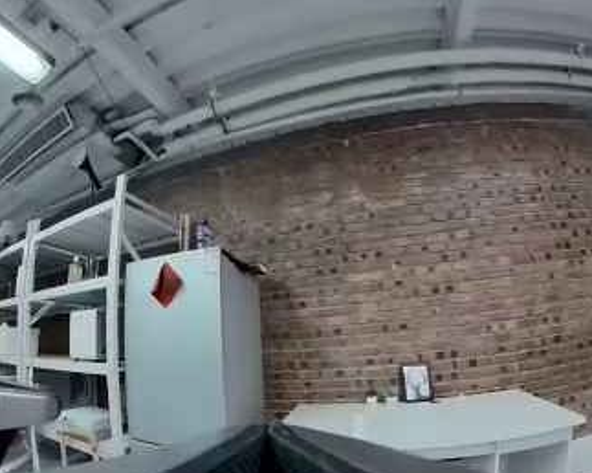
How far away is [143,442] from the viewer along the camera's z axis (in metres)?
0.90

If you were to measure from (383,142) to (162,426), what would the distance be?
6.628ft

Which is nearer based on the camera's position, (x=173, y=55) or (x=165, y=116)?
(x=173, y=55)

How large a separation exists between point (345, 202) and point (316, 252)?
357 millimetres

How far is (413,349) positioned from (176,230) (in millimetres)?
1636

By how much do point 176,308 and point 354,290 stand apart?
95.9cm

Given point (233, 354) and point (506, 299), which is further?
point (506, 299)

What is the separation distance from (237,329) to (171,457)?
1.19m

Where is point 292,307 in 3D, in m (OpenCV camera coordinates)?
(-0.018, 0.410, 1.587)

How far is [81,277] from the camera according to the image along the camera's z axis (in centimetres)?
137.6

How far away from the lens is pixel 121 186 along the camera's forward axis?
4.309 ft

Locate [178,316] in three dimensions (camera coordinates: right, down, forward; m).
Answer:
(-0.488, 0.322, 1.058)

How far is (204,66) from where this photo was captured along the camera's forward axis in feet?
5.91

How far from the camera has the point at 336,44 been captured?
1.76m

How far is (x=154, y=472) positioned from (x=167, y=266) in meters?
1.20

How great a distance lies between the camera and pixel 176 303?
1.08 meters

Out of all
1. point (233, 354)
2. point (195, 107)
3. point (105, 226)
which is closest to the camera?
point (233, 354)

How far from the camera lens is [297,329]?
1.54 m

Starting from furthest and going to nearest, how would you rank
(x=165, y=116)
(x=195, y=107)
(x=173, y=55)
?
(x=195, y=107), (x=165, y=116), (x=173, y=55)

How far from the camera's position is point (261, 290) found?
1663mm

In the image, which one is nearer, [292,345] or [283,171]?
[292,345]

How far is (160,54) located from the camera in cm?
163.2

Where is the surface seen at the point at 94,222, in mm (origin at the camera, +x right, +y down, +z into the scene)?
(-1171, -122, 1411)
